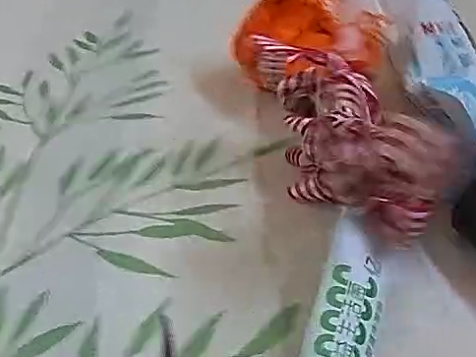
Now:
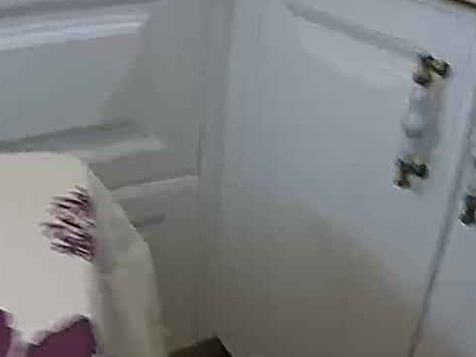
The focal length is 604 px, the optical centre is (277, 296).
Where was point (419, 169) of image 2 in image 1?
out of view
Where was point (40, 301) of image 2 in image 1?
out of view
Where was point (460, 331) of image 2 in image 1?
out of view
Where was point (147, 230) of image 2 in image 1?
hidden
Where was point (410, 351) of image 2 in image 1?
out of view
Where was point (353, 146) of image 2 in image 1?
out of view
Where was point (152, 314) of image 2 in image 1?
out of view
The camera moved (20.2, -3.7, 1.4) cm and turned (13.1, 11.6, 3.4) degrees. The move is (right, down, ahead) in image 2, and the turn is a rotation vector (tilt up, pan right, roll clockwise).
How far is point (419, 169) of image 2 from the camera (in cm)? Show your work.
Match in image 1: out of view, so can't triangulate
Depth by eye ≈ 49.7 cm
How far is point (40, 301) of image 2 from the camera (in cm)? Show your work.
Match in image 1: out of view, so can't triangulate
Depth by eye ≈ 25.3 cm
